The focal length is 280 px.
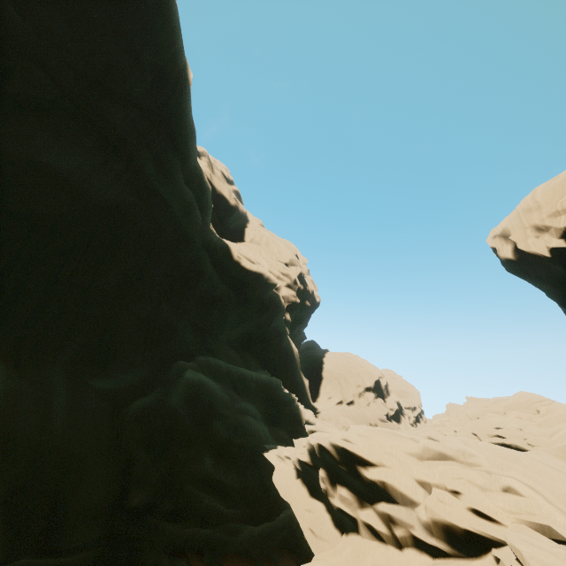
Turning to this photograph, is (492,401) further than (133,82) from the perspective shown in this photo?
Yes

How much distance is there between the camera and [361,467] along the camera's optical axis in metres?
7.33

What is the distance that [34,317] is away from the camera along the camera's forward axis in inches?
479

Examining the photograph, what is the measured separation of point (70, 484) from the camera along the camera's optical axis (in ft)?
37.0

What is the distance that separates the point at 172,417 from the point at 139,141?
15.7m

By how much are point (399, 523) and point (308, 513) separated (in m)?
3.87

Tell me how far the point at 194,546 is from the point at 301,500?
12083 mm

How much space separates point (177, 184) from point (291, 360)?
28.2 m

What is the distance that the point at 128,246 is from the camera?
17.4 metres

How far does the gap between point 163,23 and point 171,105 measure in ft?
14.2

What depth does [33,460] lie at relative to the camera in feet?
32.7

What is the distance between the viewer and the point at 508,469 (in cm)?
639

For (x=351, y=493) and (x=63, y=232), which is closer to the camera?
(x=351, y=493)

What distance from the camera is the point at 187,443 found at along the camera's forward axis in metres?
14.5

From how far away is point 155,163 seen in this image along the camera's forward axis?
17.2 meters

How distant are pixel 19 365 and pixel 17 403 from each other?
213 cm

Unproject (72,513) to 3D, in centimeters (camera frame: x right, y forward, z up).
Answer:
(-804, 1084, -882)

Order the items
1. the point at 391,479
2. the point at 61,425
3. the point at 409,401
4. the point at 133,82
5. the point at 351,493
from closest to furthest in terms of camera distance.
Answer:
the point at 391,479 → the point at 351,493 → the point at 61,425 → the point at 133,82 → the point at 409,401

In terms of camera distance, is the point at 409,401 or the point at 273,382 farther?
the point at 409,401

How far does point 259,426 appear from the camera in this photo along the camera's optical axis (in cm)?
1703

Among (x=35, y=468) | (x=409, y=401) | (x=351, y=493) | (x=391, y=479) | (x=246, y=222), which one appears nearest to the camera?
(x=391, y=479)

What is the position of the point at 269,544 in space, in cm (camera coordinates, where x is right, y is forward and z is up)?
(-98, 2028, -1873)

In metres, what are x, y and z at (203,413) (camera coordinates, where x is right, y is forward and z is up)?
(-4.19, 14.98, -6.91)
